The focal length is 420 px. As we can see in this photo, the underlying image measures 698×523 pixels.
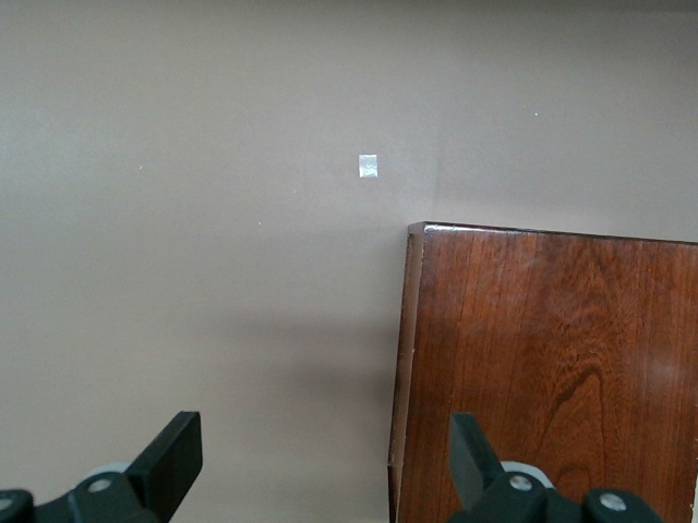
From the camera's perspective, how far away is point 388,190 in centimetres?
56.4

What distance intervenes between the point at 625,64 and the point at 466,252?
398 millimetres

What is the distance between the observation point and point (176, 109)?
22.37 inches

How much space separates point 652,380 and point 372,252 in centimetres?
33.5

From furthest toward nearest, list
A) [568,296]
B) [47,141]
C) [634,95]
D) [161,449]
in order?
[47,141] > [634,95] > [568,296] > [161,449]

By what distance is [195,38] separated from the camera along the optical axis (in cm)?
55.9

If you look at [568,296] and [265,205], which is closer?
[568,296]

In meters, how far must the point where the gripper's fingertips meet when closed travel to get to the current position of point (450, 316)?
0.221

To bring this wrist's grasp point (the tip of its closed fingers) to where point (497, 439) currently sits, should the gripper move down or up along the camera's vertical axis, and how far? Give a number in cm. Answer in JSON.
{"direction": "down", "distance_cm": 9.0}

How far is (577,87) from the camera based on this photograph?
0.543 meters

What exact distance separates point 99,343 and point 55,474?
209 millimetres

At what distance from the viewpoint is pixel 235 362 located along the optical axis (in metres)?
0.591

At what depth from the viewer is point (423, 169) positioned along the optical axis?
56.0 centimetres

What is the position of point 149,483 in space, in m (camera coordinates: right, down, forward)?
(-0.055, 0.059, 0.114)

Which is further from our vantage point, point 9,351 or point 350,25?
point 9,351

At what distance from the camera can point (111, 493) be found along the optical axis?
103 millimetres

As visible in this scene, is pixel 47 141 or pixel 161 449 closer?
pixel 161 449

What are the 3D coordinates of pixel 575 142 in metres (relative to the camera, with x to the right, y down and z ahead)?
(0.292, -0.163, 0.549)

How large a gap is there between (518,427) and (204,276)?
1.415 feet

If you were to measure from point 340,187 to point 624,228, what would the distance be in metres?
0.379

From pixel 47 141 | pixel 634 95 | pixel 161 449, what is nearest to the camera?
pixel 161 449

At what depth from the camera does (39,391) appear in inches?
23.93

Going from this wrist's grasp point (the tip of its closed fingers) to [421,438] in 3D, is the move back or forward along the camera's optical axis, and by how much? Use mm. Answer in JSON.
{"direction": "forward", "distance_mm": 207}

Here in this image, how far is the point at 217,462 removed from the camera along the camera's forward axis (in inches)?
23.69

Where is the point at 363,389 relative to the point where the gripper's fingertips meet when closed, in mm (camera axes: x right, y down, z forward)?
(26, 108, 420)

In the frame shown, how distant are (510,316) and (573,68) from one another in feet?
1.249

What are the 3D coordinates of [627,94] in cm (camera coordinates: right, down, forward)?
(35.6, -22.3, 54.1)
